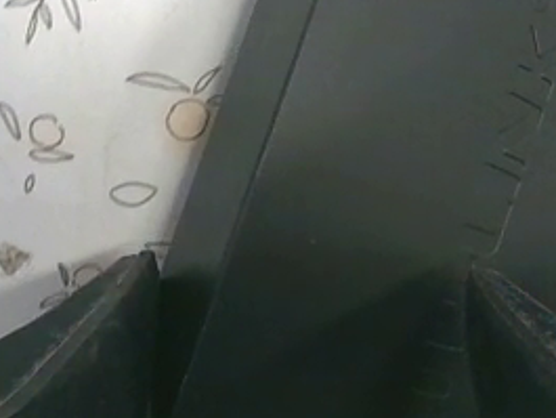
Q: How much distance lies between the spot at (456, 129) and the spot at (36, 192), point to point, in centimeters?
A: 7.9 cm
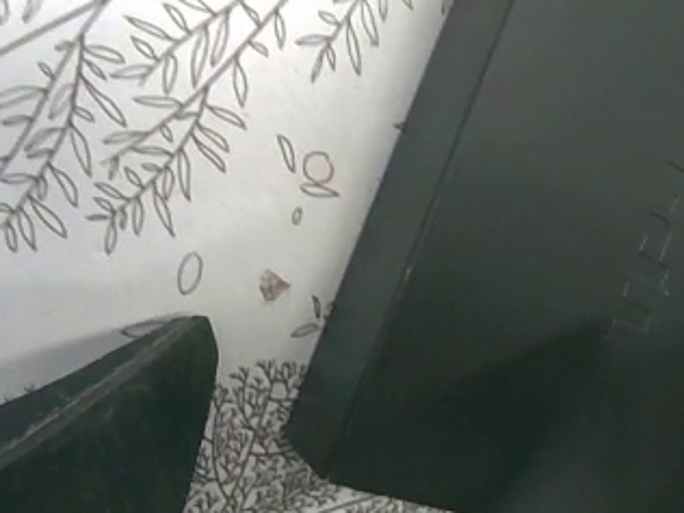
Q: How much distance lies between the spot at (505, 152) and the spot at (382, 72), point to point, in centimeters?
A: 3.0 cm
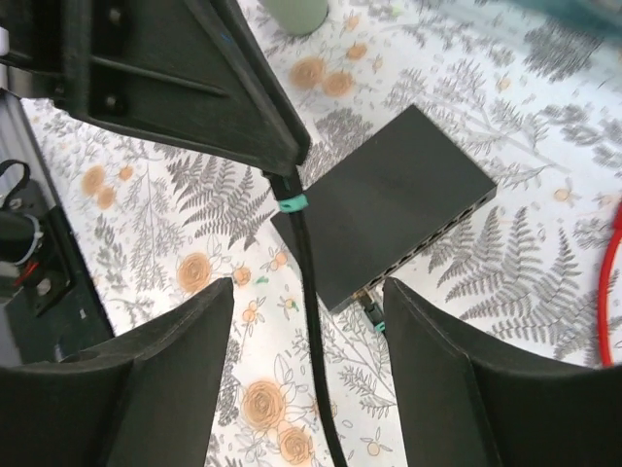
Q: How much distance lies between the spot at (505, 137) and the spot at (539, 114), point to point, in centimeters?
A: 3.1 cm
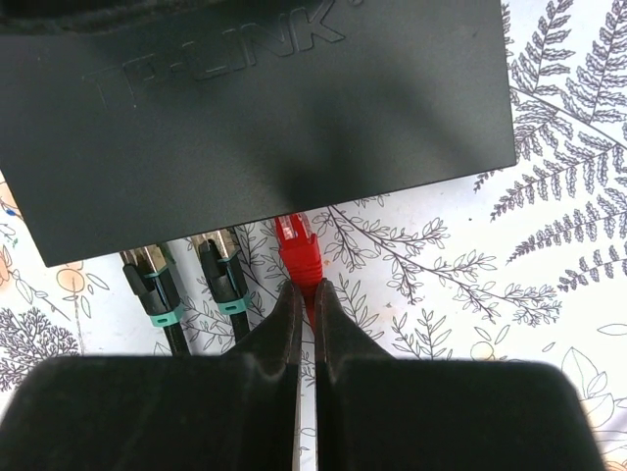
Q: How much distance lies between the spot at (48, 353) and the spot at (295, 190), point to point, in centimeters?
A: 15.0 cm
